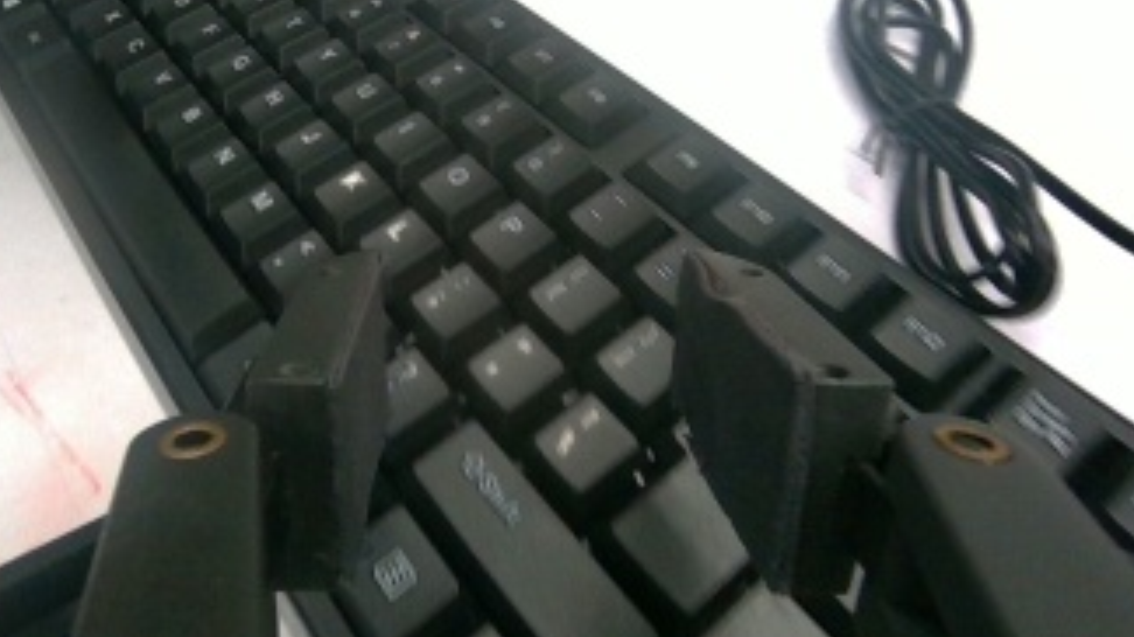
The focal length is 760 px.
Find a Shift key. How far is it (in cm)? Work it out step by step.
Position in the image: (561, 610)
Opposite edges: (487, 600), (570, 529)
Span in pixels = sqrt((570 - 487)^2 + (600 - 529)^2) = 109 px
Real span ≈ 1.7 cm
Distance = focal length * real span / span in pixels = 760 * 1.7 / 109 = 11.9 cm
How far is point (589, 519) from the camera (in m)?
0.13
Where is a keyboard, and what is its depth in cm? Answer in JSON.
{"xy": [288, 92], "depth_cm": 19.2}
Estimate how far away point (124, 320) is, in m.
0.18
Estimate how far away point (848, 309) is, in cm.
14.1
